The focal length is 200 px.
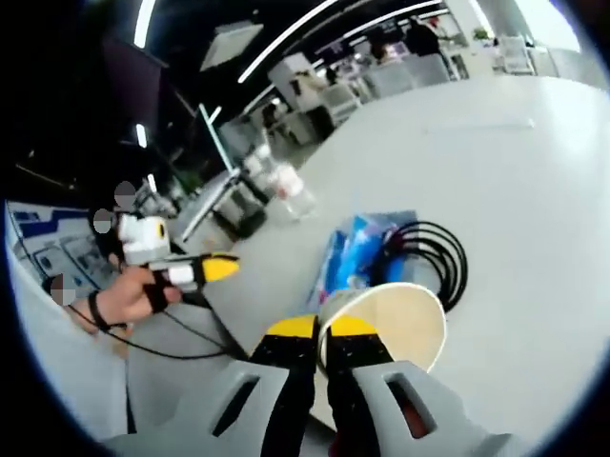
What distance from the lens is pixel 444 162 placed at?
308mm

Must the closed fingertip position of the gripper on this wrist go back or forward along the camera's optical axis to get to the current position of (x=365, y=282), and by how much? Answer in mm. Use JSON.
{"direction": "forward", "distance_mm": 93}

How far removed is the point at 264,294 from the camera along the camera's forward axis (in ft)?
1.09

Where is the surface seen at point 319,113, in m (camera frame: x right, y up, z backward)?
(0.078, 1.754, -2.913)

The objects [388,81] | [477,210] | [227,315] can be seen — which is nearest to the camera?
[477,210]

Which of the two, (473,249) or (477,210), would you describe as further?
(477,210)

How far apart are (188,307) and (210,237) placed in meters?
1.52

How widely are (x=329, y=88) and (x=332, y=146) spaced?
238.1 cm

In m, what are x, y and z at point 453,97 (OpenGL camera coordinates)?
(0.485, 0.441, -0.481)

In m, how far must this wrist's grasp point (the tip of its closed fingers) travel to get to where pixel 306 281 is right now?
0.18

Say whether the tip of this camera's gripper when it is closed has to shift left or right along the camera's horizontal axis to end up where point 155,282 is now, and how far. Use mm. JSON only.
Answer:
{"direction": "left", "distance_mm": 227}

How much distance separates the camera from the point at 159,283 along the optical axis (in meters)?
0.21

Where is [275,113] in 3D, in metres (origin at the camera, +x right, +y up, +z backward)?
(-0.840, 2.359, -3.857)

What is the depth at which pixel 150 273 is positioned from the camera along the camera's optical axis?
7.81 inches

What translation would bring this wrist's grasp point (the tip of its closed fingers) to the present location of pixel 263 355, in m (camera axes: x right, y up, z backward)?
(-0.031, 0.005, 0.065)

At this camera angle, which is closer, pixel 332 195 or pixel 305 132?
pixel 332 195

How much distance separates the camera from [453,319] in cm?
14.7

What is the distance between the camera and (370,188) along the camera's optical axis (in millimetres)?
381

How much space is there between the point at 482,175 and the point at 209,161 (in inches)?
28.56

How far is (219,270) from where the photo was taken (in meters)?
0.24

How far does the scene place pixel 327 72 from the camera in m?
2.43

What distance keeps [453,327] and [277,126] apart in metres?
4.53

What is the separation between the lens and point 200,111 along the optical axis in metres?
0.46

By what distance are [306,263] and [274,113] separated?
436.7 cm

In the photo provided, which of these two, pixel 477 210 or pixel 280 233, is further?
pixel 280 233

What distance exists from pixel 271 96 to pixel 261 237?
14.041ft

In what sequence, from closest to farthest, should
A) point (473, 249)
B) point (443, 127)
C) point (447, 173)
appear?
point (473, 249) → point (447, 173) → point (443, 127)
